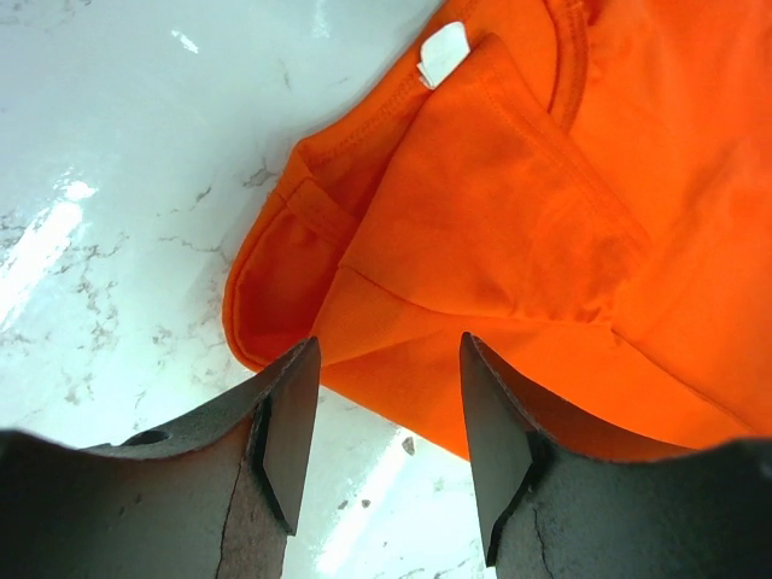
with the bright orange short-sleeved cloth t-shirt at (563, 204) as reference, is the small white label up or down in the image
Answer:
up
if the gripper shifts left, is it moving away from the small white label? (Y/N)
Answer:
Y
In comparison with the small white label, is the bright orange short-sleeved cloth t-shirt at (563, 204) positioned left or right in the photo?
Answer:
right
